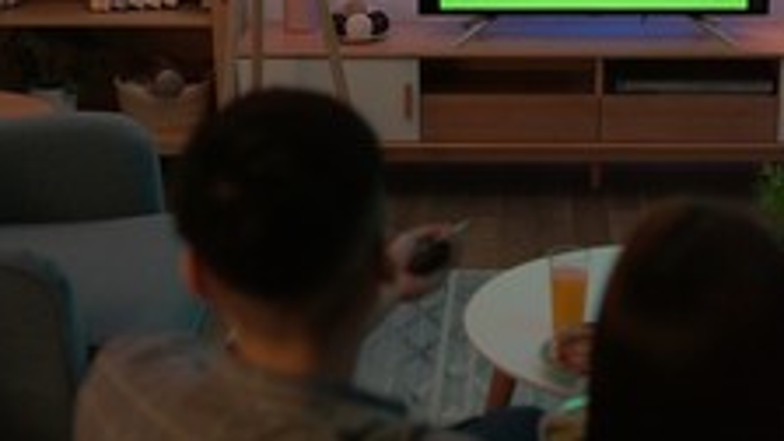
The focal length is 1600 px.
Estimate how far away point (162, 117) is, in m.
4.871
